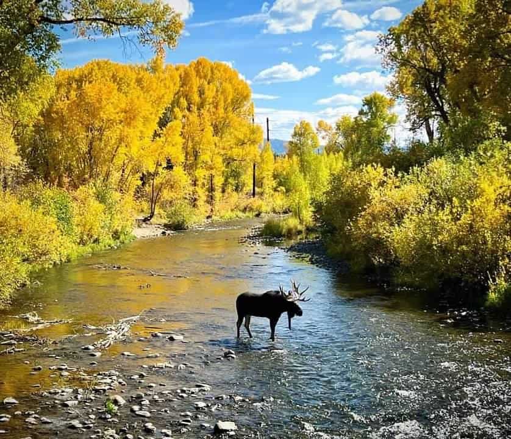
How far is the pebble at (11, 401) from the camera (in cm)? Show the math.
Edge pixels: (2, 401), (18, 401)
Real size ≈ 28.1 cm
Size in the image = 18 - 2 = 16 px
Focal length ≈ 530 px
Depth = focal length × real size / size in the image = 530 × 28.1 / 16 = 930.8 cm
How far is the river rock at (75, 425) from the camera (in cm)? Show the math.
Edge pixels: (68, 424), (83, 426)
Real size ≈ 23.7 cm
Size in the image = √((83 - 68)² + (426 - 424)²) = 15 px
Depth = focal length × real size / size in the image = 530 × 23.7 / 15 = 837.4 cm
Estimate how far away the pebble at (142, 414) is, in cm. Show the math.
Edge pixels: (135, 412), (150, 414)
Real size ≈ 26.2 cm
Size in the image = √((150 - 135)² + (414 - 412)²) = 15 px
Depth = focal length × real size / size in the image = 530 × 26.2 / 15 = 925.7 cm
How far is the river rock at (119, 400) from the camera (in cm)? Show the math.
Edge pixels: (110, 396), (125, 404)
Real size ≈ 28.5 cm
Size in the image = √((125 - 110)² + (404 - 396)²) = 17 px
Depth = focal length × real size / size in the image = 530 × 28.5 / 17 = 888.5 cm
